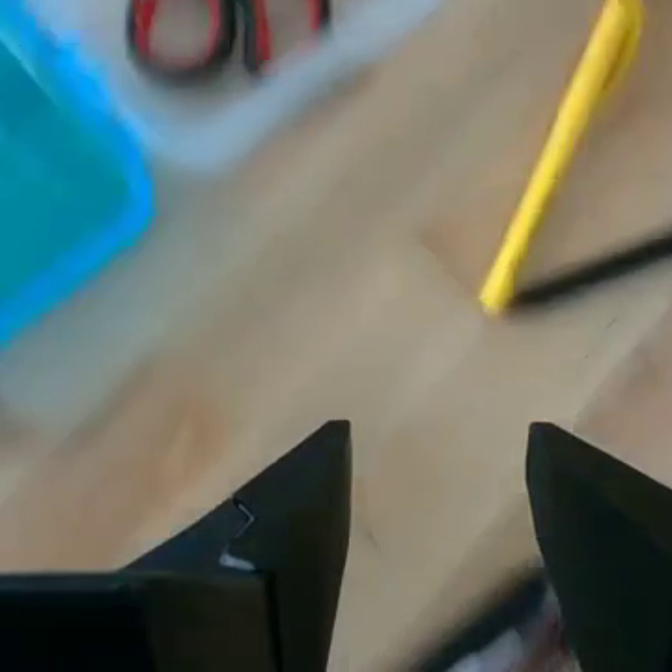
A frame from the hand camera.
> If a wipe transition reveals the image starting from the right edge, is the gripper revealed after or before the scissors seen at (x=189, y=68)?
before
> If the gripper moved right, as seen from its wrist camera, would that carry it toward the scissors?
no
